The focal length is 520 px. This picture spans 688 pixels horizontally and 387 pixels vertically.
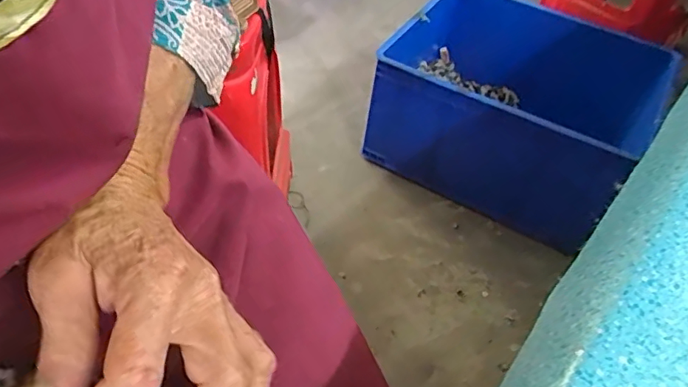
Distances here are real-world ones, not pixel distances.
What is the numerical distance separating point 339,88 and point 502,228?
1.885 ft

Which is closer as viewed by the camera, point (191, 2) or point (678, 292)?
point (678, 292)

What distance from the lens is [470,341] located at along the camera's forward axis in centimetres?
100.8

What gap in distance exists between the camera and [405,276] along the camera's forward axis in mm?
1136

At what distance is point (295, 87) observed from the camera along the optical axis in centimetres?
148.2

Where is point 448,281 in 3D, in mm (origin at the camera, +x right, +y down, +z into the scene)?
(222, 189, 1127)

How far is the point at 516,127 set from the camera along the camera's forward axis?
1096 mm

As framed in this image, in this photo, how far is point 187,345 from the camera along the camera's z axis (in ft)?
0.657

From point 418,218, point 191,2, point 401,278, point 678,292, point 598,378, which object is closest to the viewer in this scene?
point 598,378

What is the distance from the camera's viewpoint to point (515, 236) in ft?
3.972

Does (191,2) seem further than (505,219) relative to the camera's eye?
No

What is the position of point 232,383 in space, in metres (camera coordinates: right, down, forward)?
(-0.043, 0.073, 0.193)

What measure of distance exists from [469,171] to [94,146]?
1088 millimetres

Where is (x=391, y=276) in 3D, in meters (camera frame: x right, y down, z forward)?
(0.102, 0.182, 1.134)

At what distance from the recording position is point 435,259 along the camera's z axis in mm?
1163

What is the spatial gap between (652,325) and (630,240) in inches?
1.77

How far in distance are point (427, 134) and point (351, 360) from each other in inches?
36.88

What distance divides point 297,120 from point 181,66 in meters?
1.096

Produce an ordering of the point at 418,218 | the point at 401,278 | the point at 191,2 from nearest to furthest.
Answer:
the point at 191,2 → the point at 401,278 → the point at 418,218

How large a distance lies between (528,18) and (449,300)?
0.754 m

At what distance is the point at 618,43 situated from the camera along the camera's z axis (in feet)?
4.064

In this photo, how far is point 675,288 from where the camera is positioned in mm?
193
